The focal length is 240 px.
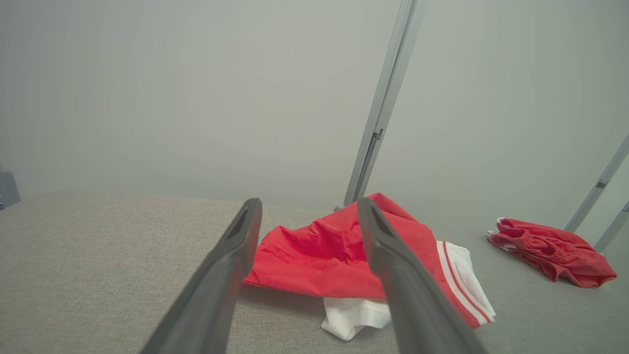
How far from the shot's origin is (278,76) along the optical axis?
61.5cm

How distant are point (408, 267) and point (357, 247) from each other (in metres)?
0.216

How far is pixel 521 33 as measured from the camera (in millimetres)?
656

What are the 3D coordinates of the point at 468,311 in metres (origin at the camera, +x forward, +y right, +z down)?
(0.254, 0.164, 0.149)

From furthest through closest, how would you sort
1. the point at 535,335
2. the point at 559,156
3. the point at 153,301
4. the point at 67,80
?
the point at 559,156
the point at 67,80
the point at 535,335
the point at 153,301

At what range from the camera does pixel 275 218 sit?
410 mm

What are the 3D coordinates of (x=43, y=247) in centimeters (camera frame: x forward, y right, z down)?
(25.9, -30.4, 8.5)

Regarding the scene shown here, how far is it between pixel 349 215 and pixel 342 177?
454mm

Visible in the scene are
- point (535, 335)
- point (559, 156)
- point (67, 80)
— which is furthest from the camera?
point (559, 156)

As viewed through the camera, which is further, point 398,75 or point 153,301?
point 398,75

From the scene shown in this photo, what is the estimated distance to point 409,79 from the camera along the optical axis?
0.675 metres

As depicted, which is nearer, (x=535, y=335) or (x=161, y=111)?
(x=535, y=335)

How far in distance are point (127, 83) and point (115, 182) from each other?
273mm

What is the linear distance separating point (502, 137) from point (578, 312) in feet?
1.993

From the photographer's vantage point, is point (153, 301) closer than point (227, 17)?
Yes

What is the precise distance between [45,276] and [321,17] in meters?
0.654

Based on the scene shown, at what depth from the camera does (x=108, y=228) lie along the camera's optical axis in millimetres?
306

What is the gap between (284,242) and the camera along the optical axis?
289 millimetres

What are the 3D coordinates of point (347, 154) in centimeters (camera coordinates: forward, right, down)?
(72.8, 10.2, -5.2)

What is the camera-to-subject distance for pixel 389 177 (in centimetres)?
79.3

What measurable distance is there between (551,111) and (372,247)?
105.0cm

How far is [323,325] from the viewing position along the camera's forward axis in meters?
0.230

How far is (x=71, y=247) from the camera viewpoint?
26.6 cm
